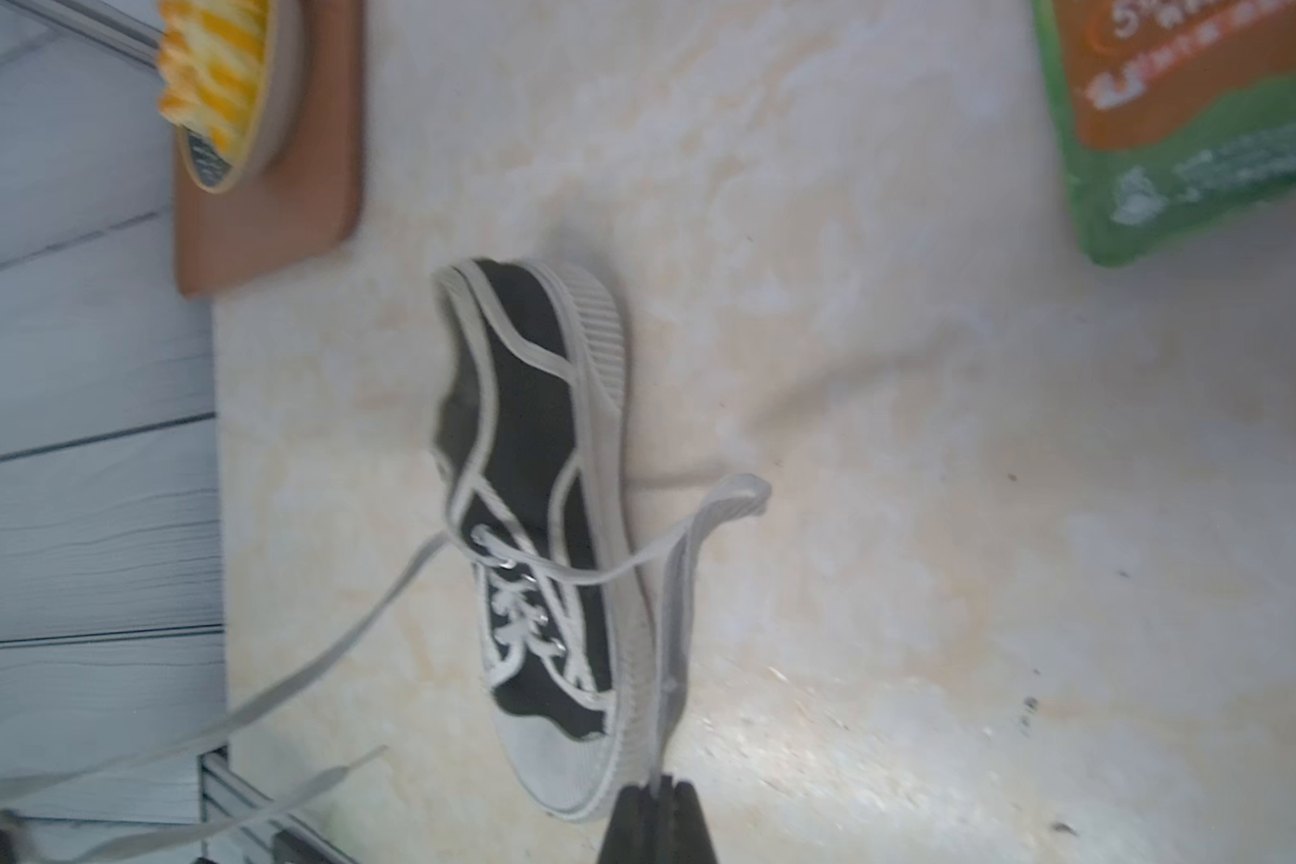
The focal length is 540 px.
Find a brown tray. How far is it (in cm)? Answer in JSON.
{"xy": [254, 228], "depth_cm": 47.9}
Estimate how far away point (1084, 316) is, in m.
0.165
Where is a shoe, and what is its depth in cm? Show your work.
Pixel: (529, 438)
Edges: (516, 263), (570, 819)
Size in pixels = √((570 - 516)² + (819 - 263)²) = 559 px
True size ≈ 22.8 cm
Distance from the camera = focal length · true size / size in pixels = 540 · 22.8 / 559 = 22.0 cm
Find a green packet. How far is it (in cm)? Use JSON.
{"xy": [1225, 80], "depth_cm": 13.9}
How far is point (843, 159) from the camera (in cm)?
20.4
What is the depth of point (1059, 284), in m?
0.168
